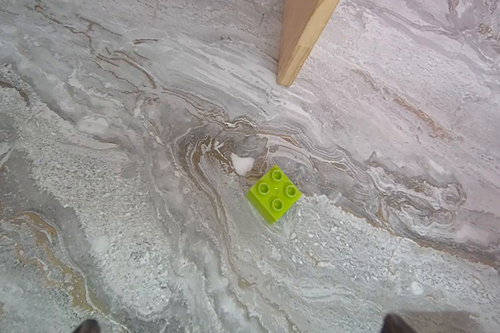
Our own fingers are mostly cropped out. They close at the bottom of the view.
the lone small brick at (274,193) forward distance from tips along the gripper's axis - 6.3 in
L/R offset from the jaws to the lone small brick at (274,193) - right: 1.0 in
